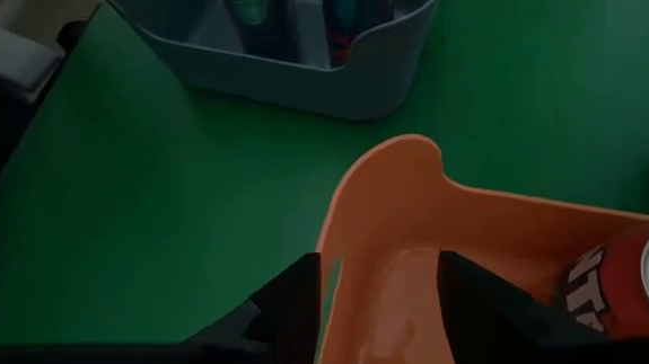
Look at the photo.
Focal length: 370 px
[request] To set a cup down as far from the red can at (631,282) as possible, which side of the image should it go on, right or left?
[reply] left
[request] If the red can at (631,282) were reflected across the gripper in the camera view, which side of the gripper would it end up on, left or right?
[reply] left
